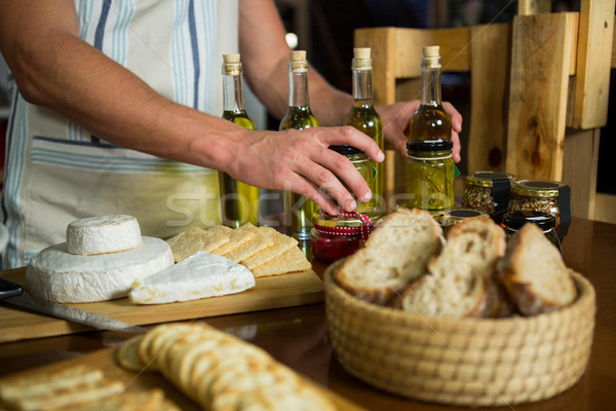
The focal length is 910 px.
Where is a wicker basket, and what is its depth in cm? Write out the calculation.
Location: (462, 349)
Edge pixels: (333, 343), (587, 356)
Size in pixels = √((587 − 333)² + (356 − 343)²) = 254 px
Actual size ≈ 22.6 cm
Depth = focal length × actual size ÷ size in pixels = 910 × 22.6 ÷ 254 = 81.0 cm
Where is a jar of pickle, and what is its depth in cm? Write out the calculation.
Location: (430, 176)
Edge pixels: (429, 140), (434, 217)
Size in pixels = √((434 − 429)² + (217 − 140)²) = 77 px
Actual size ≈ 10.2 cm
Depth = focal length × actual size ÷ size in pixels = 910 × 10.2 ÷ 77 = 120.5 cm
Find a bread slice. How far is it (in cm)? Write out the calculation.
Location: (391, 256)
Edge pixels: (349, 293), (433, 219)
Size in pixels = √((433 − 349)² + (293 − 219)²) = 112 px
Actual size ≈ 11.3 cm
Depth = focal length × actual size ÷ size in pixels = 910 × 11.3 ÷ 112 = 91.8 cm
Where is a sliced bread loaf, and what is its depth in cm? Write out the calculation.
Location: (459, 273)
Edge pixels: (425, 314), (499, 226)
Size in pixels = √((499 − 425)² + (314 − 226)²) = 115 px
Actual size ≈ 10.6 cm
Depth = focal length × actual size ÷ size in pixels = 910 × 10.6 ÷ 115 = 83.9 cm
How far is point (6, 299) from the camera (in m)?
1.048
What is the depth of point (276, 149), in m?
1.218
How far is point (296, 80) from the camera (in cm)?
126.7
